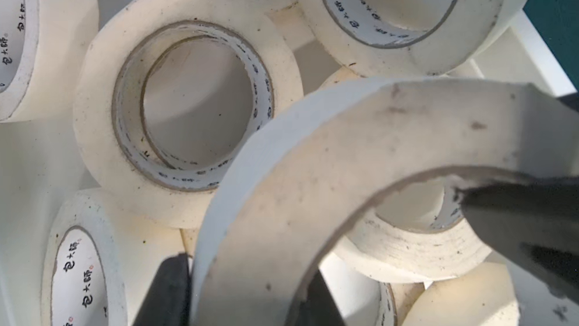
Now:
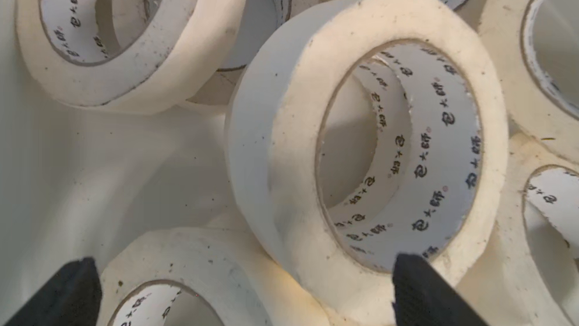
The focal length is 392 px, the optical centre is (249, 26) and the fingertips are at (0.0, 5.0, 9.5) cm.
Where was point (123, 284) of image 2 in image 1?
[58, 235]
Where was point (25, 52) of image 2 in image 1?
out of view
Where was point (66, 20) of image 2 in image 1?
out of view
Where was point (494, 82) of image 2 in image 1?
[273, 33]
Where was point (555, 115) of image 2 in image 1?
[352, 44]
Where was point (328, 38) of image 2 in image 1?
[105, 40]
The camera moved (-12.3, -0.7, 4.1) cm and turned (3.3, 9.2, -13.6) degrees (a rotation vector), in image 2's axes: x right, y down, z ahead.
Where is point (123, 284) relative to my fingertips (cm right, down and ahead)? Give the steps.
In image 1: (58, 235)
Lens distortion: small
Without the rotation = (58, 235) rotated by (-3.3, -9.2, 13.6) degrees = (-91, 223)
Disparity in x = -91 - 123 = -214 px
Pixels from centre = -91 - 249 = -340 px
Depth = (focal length × move right - pixels from centre × move ahead) / disparity = (392 × (-12.3) - (-340) × 4.1) / (-214) = (-4821.6 - (-1394)) / (-214) = -3427.6 / (-214) = 16.0 cm
Right of the camera ≈ -5.1 cm
Down from the camera ≈ 9.8 cm
From the fingertips = (right, down, depth) - fingertips = (-5.1, 9.8, 16.0) - (0.0, 5.0, 9.5) = (-5.1, 4.8, 6.5) cm
Between the fingers? no
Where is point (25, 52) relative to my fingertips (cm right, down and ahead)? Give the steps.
In image 1: out of view, so can't triangulate
Depth ≈ 18.3 cm
Right of the camera = (x - centre x) × depth / focal length = (25 - 249) × 18.3 / 392 = -10.5 cm
Down from the camera = (y - centre y) × depth / focal length = (52 - 26) × 18.3 / 392 = 1.2 cm
From the fingertips = (right, down, depth) - fingertips = (-10.5, 1.2, 18.3) - (0.0, 5.0, 9.5) = (-10.5, -3.8, 8.8) cm
Between the fingers? no
